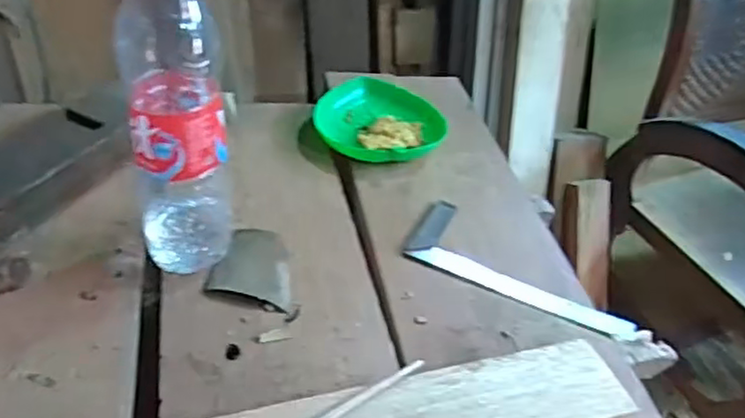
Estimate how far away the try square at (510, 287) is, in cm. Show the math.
Opposite edges: (405, 238), (638, 332)
Physical span: about 28.5 cm
Apparent span = sqrt((638 - 405)^2 + (332 - 238)^2) = 251 px
Focal length: about 660 px
Distance from the camera = focal length * physical span / apparent span = 660 * 28.5 / 251 = 74.9 cm
